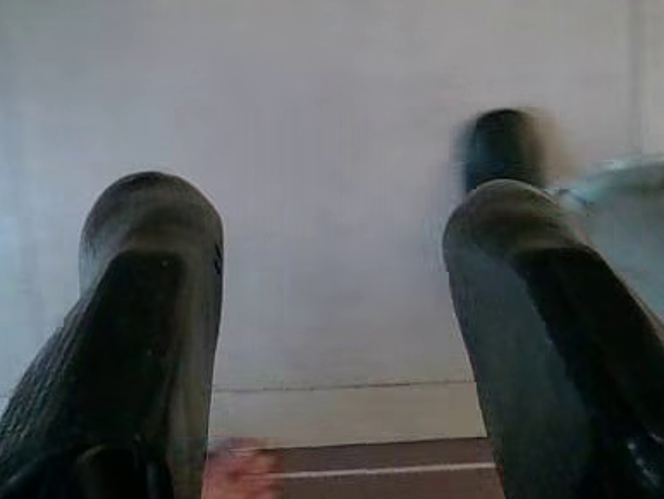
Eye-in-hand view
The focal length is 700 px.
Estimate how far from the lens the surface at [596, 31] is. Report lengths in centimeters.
around 60.6 centimeters
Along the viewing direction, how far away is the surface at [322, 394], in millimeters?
around 708 millimeters
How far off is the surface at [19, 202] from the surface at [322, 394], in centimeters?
around 35.8 centimeters
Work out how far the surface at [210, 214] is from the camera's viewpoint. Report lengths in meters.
around 0.102 meters
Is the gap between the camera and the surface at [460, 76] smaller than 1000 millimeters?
yes
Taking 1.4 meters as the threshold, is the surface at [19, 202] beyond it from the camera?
no
